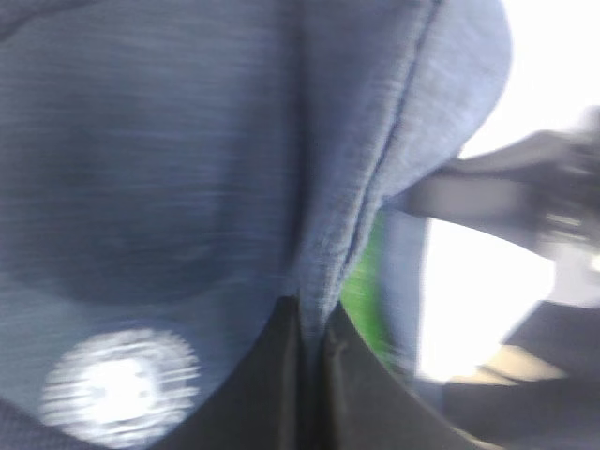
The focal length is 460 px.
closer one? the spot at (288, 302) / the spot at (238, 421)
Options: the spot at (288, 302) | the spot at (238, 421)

the spot at (238, 421)

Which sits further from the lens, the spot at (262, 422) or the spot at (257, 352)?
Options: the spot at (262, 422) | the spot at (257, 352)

the spot at (257, 352)

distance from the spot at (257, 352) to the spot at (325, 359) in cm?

1.3 cm

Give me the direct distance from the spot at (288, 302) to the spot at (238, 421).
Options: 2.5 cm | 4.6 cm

4.6 cm

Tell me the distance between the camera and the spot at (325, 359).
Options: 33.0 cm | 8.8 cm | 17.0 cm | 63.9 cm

8.8 cm

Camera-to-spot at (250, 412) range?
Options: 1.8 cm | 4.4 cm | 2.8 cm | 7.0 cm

7.0 cm

